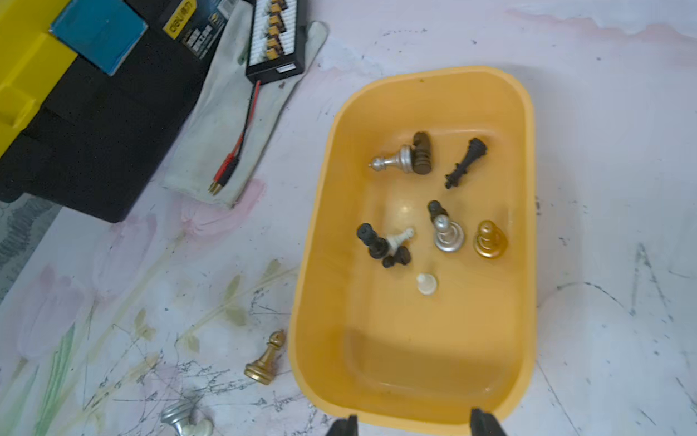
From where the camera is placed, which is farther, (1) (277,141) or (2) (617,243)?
(1) (277,141)

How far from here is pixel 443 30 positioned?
1.302 ft

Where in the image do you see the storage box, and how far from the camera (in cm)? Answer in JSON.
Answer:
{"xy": [325, 219], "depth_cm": 30.4}

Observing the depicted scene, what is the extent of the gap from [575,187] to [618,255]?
60 millimetres

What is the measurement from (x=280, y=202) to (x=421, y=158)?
0.525ft

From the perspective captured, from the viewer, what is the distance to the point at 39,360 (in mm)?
472

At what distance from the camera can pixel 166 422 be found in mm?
345

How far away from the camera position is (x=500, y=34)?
0.362 m

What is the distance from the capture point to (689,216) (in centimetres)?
23.4

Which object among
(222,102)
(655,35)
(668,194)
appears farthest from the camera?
(222,102)

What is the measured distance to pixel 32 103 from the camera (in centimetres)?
38.5

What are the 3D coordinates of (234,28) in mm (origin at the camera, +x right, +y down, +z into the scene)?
(-139, -223, 506)

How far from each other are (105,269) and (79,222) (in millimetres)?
95

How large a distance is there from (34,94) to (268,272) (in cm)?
25.2

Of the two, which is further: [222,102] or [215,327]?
[222,102]

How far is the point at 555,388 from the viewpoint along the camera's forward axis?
0.237 meters

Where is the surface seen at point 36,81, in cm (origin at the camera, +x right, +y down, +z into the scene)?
(-27.2, -11.3, 38.4)

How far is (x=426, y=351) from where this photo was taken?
0.927 ft
